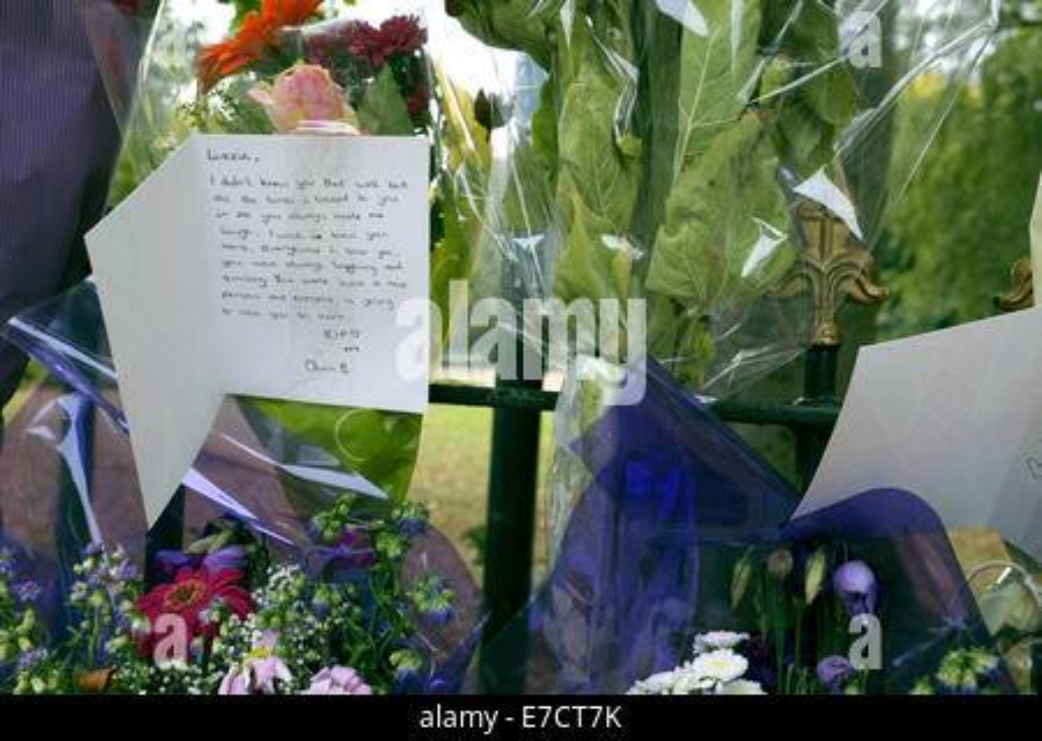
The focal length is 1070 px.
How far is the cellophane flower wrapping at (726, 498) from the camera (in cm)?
78.2
